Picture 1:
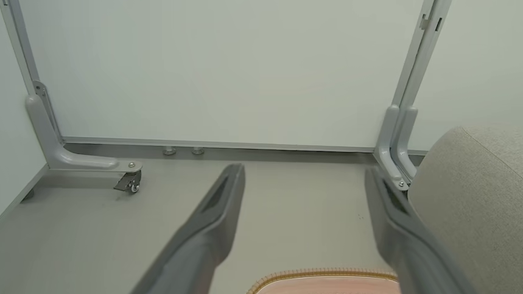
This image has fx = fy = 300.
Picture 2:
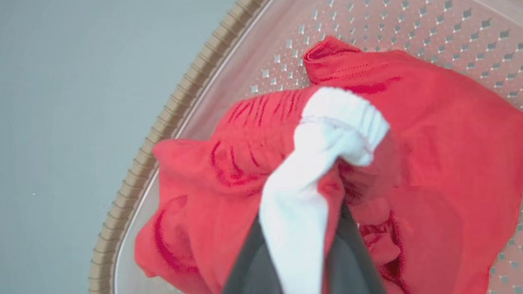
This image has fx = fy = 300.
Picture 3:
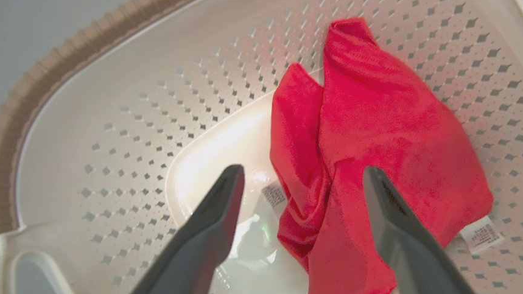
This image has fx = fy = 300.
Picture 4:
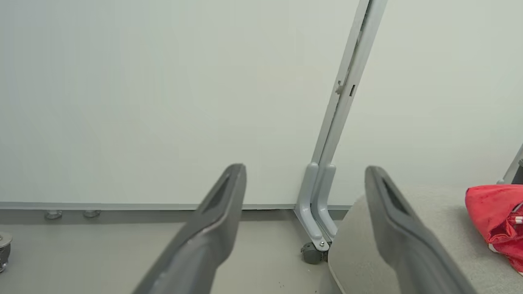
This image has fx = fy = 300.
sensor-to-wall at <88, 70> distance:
665 millimeters.
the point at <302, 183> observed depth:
945 millimeters.
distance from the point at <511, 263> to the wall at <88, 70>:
863 millimeters.
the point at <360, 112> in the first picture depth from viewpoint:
896 millimeters.
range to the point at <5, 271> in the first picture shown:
610 millimeters.
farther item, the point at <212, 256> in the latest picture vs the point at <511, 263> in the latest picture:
The point at <511, 263> in the latest picture.
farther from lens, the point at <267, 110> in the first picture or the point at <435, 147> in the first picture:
The point at <267, 110> in the first picture.
